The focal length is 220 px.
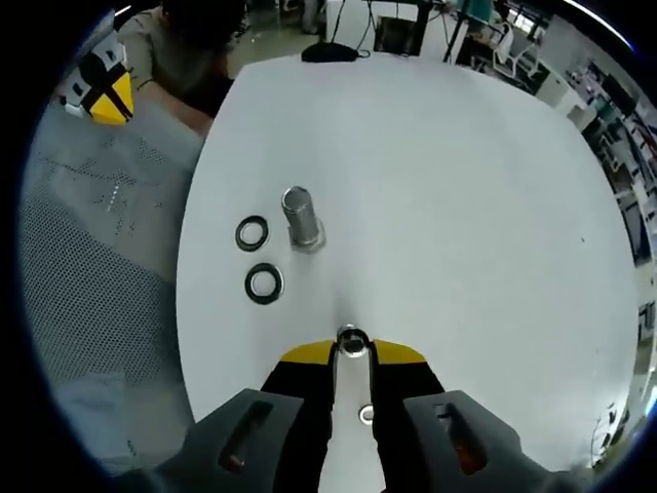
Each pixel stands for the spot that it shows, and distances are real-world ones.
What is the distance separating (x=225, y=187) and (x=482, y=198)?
0.293m

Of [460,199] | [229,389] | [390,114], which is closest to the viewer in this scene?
[229,389]

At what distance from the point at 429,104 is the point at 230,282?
36.0cm

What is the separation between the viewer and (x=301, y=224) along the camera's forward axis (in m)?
0.139

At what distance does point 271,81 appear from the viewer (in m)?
0.287

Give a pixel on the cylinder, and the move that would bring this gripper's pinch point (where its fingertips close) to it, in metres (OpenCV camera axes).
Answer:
(300,218), offset (-0.038, -0.073, 0.003)

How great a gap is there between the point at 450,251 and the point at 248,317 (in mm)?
192

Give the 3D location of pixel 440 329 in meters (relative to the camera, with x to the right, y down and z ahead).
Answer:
(0.084, 0.072, 0.167)

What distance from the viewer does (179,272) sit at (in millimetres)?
176

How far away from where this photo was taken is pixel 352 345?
121 mm

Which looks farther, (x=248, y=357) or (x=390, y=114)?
(x=390, y=114)

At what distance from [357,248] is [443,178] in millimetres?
130

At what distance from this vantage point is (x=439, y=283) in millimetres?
180

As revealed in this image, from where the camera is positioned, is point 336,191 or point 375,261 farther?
point 336,191

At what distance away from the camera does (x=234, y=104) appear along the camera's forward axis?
0.872 ft

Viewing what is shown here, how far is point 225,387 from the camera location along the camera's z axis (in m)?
0.143

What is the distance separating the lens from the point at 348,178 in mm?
213

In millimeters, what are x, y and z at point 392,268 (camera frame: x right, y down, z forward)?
(42, 19, 183)
